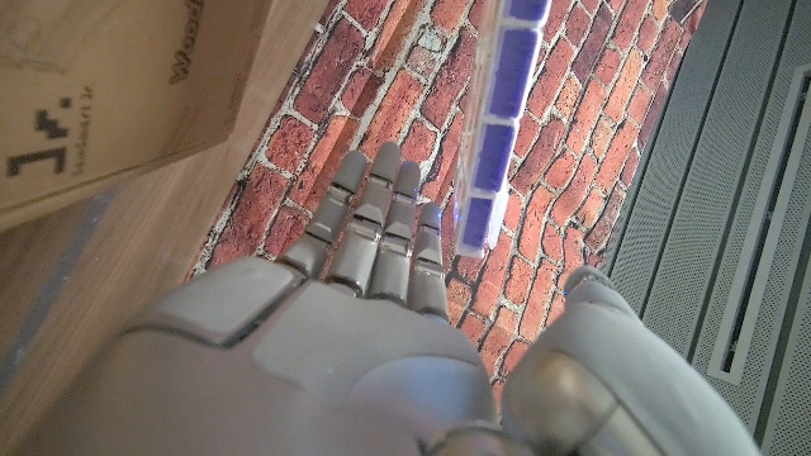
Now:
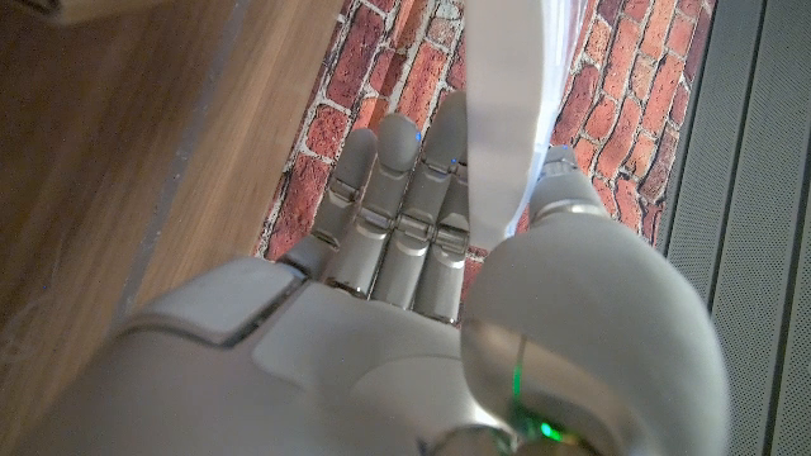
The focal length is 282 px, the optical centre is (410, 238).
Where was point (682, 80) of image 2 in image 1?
[635, 145]
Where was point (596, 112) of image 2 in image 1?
[557, 163]
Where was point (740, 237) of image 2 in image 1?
[665, 284]
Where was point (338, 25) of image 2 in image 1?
[315, 35]
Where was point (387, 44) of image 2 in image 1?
[364, 64]
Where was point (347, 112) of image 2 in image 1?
[314, 127]
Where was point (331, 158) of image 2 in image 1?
[291, 173]
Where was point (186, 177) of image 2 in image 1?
[107, 217]
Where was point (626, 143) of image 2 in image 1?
[579, 196]
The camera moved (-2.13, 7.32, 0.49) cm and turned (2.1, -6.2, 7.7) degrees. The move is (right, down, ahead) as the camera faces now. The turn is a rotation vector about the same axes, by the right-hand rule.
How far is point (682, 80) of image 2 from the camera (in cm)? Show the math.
In image 1: (635, 145)
Lens distortion: small, but non-square pixels can throw off triangulation
Estimated depth ~ 69.7 cm
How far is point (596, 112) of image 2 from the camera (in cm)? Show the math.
In image 1: (557, 163)
Lens distortion: small, but non-square pixels can throw off triangulation
Estimated depth ~ 64.5 cm
